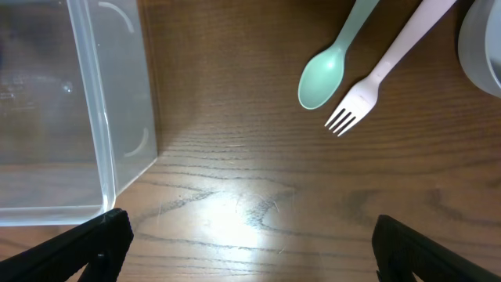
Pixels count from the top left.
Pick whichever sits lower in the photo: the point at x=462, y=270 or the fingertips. The point at x=462, y=270
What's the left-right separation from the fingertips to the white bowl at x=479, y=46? Right: 17.0 cm
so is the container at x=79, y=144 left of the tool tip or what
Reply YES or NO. YES
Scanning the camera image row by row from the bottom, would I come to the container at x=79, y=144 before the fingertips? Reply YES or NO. NO
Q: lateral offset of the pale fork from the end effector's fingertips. Right: 9.5 cm
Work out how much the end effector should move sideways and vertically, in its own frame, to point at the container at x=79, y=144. Left: 17.6 cm; down: 4.2 cm
